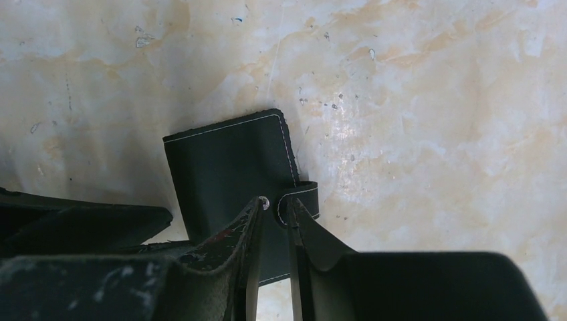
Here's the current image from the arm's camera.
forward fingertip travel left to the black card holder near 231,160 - 34 mm
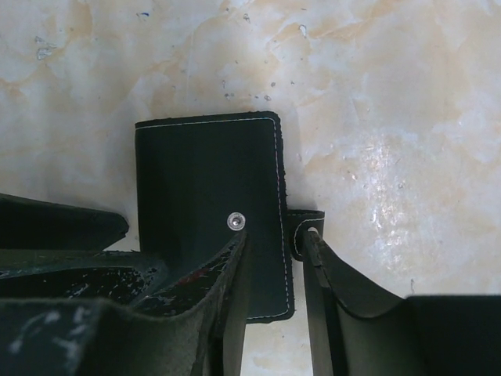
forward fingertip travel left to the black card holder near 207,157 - 39 mm
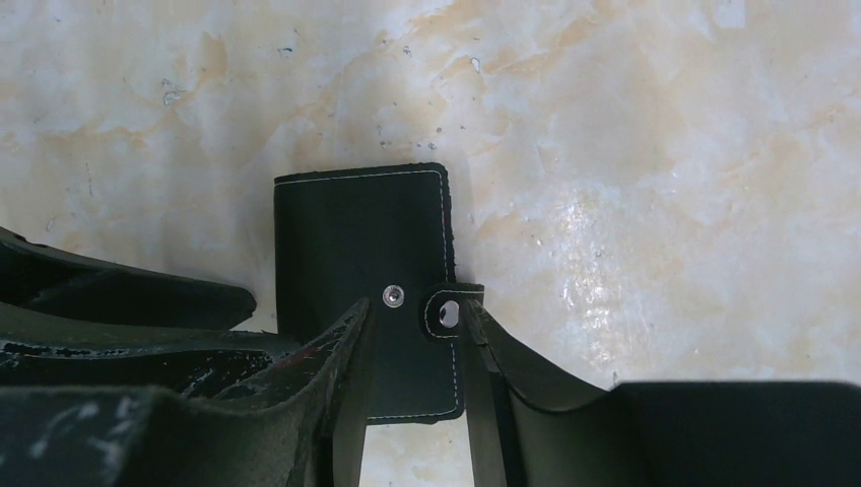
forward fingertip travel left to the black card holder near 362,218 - 44 mm
